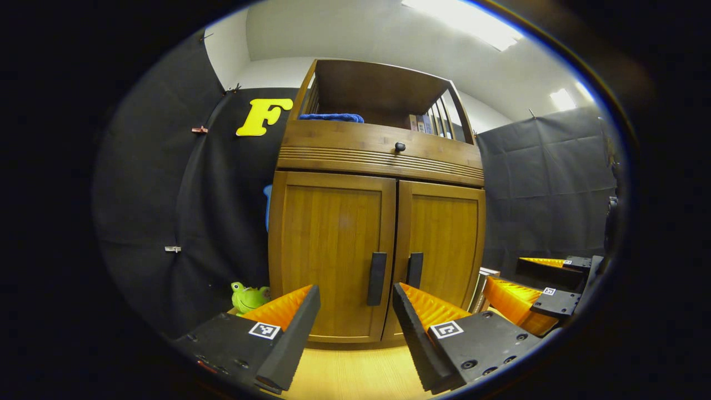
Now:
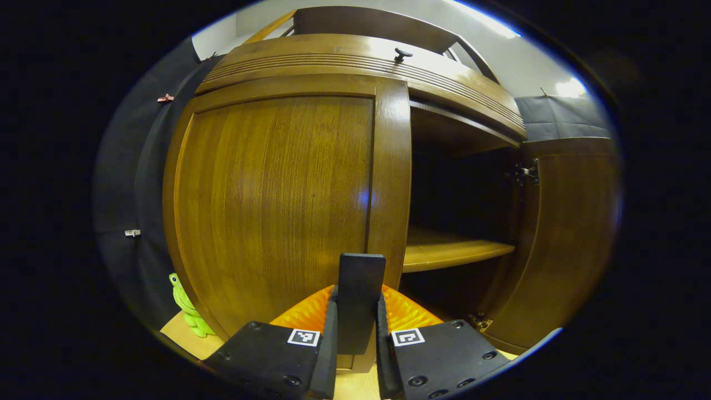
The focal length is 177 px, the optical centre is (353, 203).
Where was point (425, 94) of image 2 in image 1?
[412, 176]
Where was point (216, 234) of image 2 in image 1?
[313, 248]
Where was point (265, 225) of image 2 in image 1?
[340, 243]
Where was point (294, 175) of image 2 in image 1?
[353, 223]
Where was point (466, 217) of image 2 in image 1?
hidden
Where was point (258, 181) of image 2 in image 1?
[337, 225]
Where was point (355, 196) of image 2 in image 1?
[377, 231]
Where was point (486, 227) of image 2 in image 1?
hidden
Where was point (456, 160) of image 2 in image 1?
hidden
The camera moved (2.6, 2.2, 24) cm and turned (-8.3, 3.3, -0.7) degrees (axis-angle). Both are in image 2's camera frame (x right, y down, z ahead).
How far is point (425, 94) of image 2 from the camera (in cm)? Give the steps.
Match in image 1: (412, 176)
Lens distortion: too large to triangulate
Depth ≈ 16.8 cm
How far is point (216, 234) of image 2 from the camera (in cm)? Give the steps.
Match in image 1: (313, 248)
Lens distortion: too large to triangulate
Depth ≈ 13.8 cm
